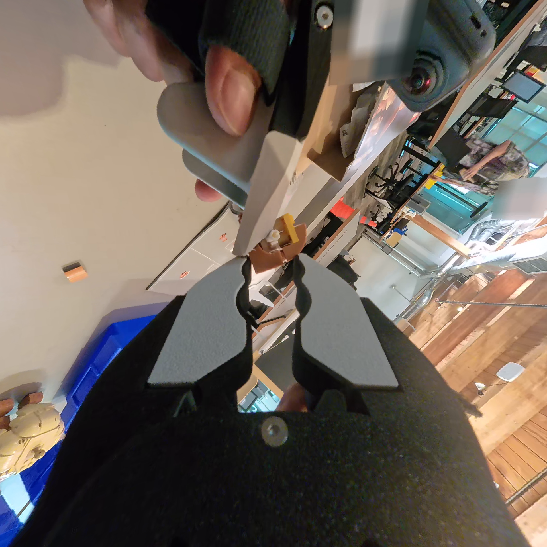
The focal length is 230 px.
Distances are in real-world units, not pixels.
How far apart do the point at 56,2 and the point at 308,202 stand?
51.1cm

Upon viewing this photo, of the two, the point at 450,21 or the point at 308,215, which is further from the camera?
the point at 308,215

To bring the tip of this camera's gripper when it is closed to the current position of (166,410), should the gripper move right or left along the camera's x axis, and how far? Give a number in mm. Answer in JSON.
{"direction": "left", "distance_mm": 26}

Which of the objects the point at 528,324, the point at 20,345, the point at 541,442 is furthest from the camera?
the point at 528,324

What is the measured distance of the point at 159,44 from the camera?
102 mm

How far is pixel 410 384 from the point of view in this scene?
0.208ft

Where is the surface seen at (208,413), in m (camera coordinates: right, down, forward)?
(-0.015, 0.032, 0.053)

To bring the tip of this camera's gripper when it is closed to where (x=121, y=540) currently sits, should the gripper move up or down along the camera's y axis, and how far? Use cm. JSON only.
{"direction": "down", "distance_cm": 5.2}

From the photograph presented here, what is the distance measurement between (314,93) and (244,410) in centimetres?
317.2

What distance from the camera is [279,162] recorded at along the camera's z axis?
0.308 ft

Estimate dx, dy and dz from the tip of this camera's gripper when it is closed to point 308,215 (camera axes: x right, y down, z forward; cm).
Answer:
(10.0, -15.6, 51.4)

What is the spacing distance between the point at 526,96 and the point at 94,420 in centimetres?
377.2

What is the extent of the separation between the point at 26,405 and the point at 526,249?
17.899ft

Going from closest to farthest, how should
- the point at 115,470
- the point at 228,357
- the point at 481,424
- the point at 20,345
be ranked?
the point at 115,470
the point at 228,357
the point at 20,345
the point at 481,424

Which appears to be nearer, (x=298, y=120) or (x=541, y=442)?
(x=298, y=120)

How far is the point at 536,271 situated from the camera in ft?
11.306

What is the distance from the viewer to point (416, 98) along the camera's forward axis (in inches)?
5.68

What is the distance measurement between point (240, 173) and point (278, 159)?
0.057ft

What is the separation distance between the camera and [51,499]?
0.043 meters

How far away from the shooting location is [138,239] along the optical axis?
283mm

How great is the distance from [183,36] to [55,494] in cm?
14.1

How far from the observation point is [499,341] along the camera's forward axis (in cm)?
372.0

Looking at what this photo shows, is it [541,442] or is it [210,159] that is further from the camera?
[541,442]

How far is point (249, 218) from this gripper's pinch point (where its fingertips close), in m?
0.043

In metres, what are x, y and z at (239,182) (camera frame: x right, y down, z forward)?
(-0.015, -0.039, 0.099)

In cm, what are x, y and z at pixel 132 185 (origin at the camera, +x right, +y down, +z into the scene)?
(-14.3, -8.9, 23.4)

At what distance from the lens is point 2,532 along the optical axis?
0.540 meters
